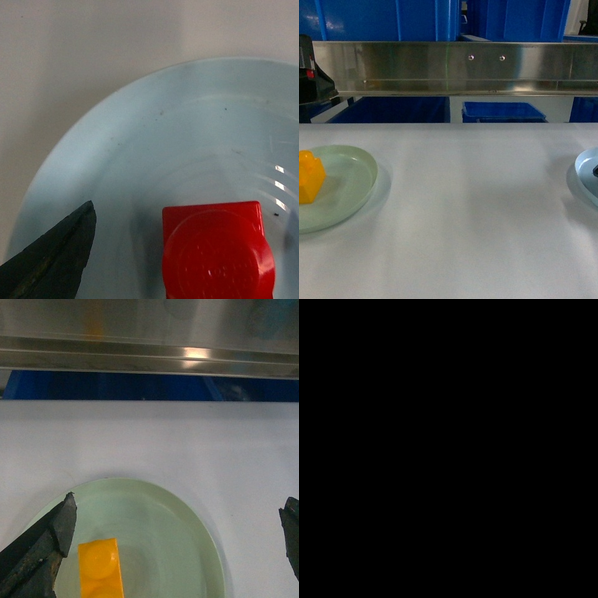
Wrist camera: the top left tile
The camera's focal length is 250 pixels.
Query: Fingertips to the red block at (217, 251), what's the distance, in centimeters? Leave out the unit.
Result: 3.4
